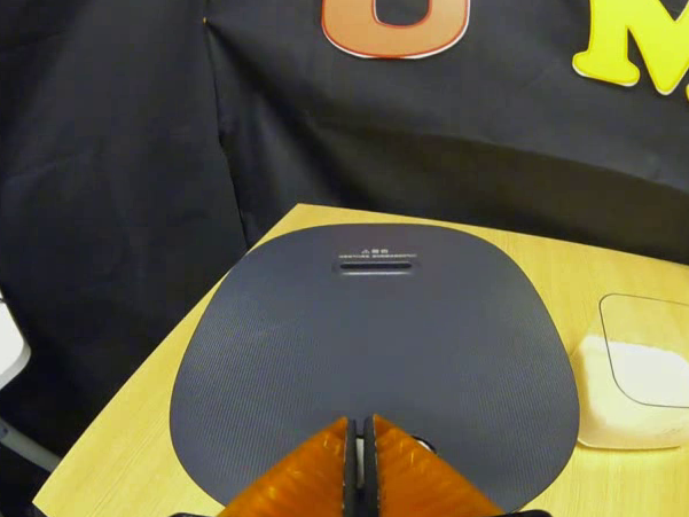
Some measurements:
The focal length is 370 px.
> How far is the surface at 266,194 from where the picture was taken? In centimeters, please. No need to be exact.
84 centimeters
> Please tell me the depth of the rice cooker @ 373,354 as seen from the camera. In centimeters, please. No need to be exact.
17 centimeters
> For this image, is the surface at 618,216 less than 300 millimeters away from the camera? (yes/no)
No
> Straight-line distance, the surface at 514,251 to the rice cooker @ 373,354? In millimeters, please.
482 millimeters
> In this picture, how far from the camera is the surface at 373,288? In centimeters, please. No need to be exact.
21 centimeters
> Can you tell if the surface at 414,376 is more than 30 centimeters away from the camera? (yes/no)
No
